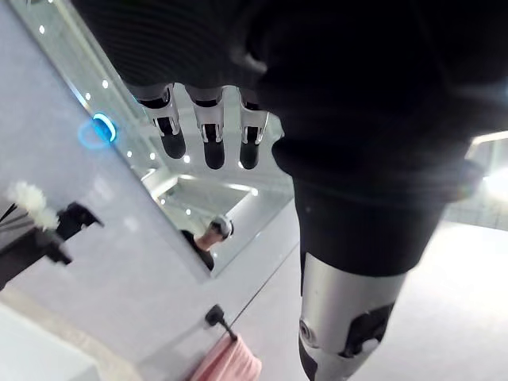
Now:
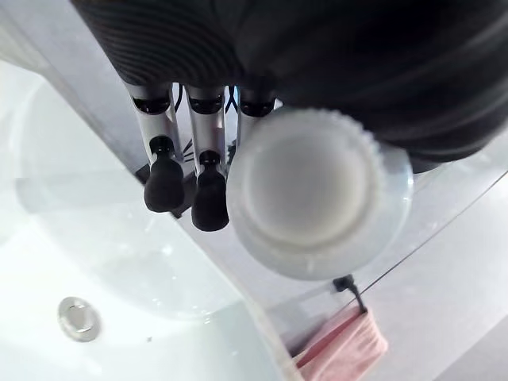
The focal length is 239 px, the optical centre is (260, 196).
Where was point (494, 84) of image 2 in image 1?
on the gripper
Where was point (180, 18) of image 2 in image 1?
on the gripper
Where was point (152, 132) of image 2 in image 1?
moved
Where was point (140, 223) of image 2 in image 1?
out of view
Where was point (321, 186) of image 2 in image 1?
out of view
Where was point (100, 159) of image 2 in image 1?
out of view
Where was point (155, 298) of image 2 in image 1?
out of view
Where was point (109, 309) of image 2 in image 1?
out of view
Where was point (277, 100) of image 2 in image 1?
on the gripper
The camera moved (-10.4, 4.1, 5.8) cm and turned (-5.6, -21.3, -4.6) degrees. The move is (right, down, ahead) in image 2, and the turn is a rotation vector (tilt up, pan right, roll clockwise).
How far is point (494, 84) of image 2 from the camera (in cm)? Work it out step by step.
In image 1: it moves with the camera, so can't triangulate
Estimated depth ≈ 4.3 cm
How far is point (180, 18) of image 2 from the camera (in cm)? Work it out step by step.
In image 1: it moves with the camera, so can't triangulate
Estimated depth ≈ 5.6 cm
